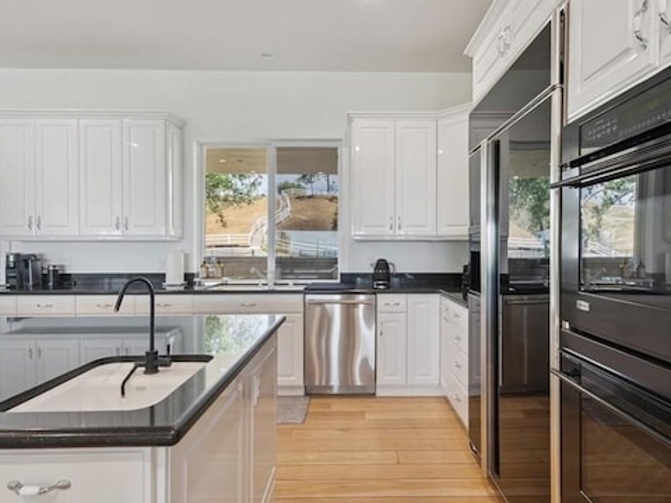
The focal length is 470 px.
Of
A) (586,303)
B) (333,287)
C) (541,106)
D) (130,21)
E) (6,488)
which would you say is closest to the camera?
(6,488)

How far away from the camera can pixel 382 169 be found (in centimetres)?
415

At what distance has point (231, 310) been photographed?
3.96m

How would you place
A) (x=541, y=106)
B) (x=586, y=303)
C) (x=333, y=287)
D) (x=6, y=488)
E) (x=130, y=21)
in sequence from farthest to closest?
(x=333, y=287) → (x=130, y=21) → (x=541, y=106) → (x=586, y=303) → (x=6, y=488)

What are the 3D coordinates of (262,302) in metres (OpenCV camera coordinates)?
(-0.61, 0.43, 3.96)

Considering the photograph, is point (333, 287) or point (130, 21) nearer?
point (130, 21)

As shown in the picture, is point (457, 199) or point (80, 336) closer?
point (80, 336)

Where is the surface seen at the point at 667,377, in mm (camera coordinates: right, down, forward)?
(740, 282, 1025)

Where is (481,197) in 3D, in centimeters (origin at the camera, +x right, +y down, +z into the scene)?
(76, -28, 243)

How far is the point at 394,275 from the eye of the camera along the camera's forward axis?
14.9 ft

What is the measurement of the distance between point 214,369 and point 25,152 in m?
3.81

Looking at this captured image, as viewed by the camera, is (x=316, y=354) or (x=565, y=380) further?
(x=316, y=354)

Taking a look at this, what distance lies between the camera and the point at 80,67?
4488mm

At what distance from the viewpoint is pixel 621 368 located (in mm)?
1200

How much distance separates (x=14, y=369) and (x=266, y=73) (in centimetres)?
375

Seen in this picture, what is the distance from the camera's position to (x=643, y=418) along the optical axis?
1.09 m

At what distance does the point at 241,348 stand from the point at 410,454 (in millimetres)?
1711

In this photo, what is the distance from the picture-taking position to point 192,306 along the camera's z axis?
397cm

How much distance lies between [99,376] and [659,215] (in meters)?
1.59

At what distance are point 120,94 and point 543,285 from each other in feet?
14.1

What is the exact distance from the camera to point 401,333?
13.0 feet

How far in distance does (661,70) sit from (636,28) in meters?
0.17

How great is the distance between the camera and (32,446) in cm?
92
